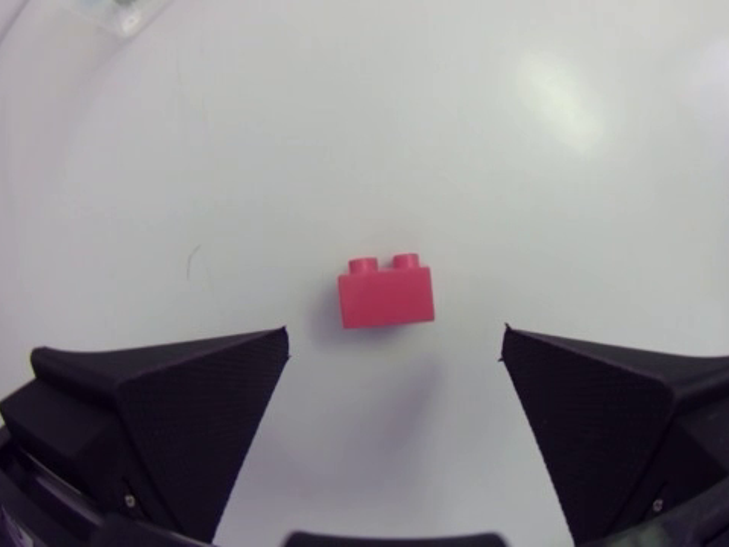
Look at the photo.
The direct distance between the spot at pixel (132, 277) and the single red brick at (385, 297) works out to 0.144 m.
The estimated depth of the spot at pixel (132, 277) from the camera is 0.161 m.
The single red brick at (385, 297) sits 0.114 m from the camera.
